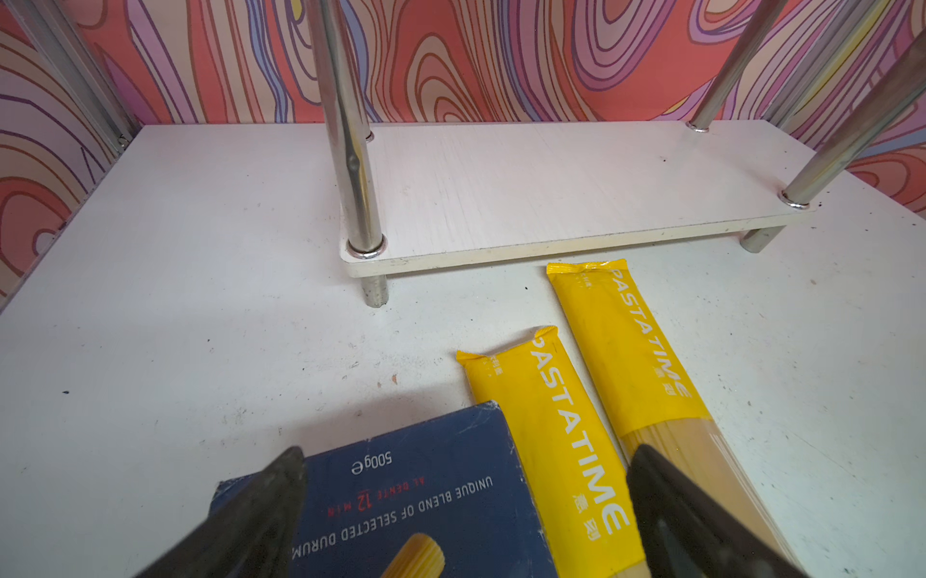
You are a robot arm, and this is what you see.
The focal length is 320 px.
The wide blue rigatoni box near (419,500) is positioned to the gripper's left.
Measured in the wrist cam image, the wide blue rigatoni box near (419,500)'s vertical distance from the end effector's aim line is 6.3cm down.
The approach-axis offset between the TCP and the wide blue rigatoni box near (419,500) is 3.0cm.
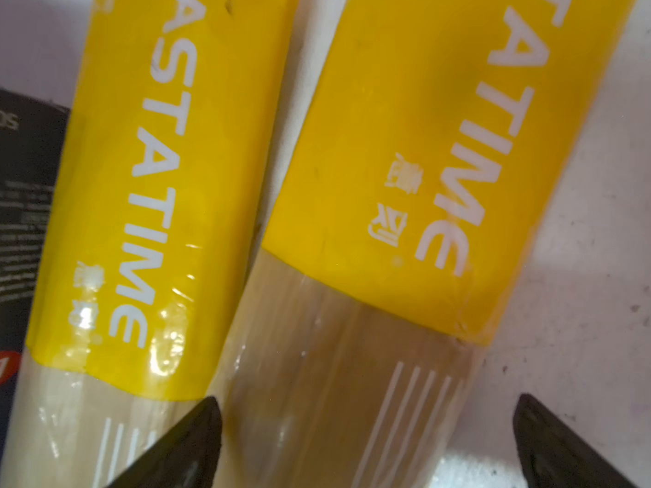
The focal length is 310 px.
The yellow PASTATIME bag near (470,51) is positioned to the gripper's right.
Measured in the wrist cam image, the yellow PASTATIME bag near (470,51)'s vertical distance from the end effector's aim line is 9.1cm up.
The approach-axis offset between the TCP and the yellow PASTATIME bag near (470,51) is 3.4cm.
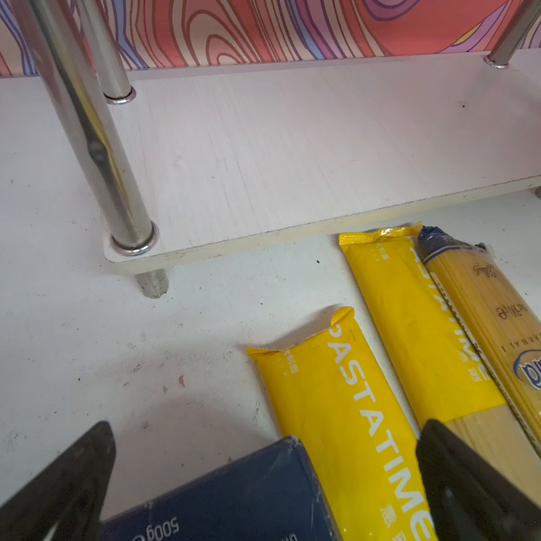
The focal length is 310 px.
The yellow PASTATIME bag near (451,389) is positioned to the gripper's right.
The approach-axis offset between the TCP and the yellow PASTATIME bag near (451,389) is 8.9cm.
